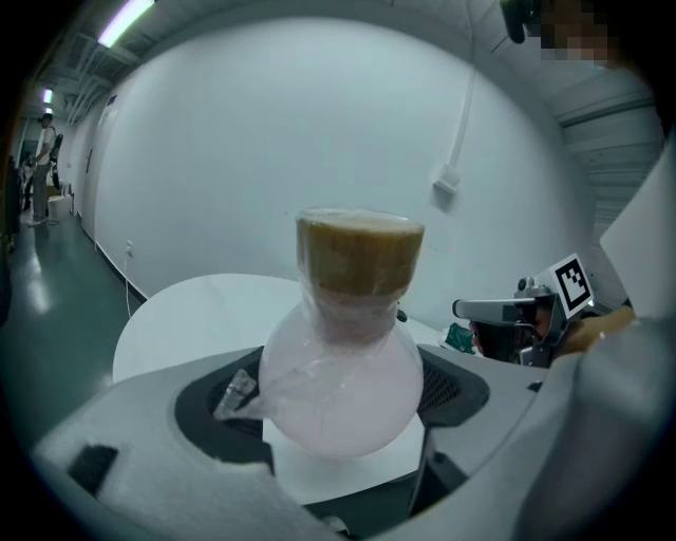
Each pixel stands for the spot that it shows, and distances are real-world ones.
Distance (pixel (451, 232), pixel (296, 279)):
0.674 m.
pixel (266, 147) depth value:
0.518 m.
how much farther pixel (296, 279) is than pixel (371, 185):
0.095 m.
pixel (320, 131) distance from viewpoint:
0.499 m.
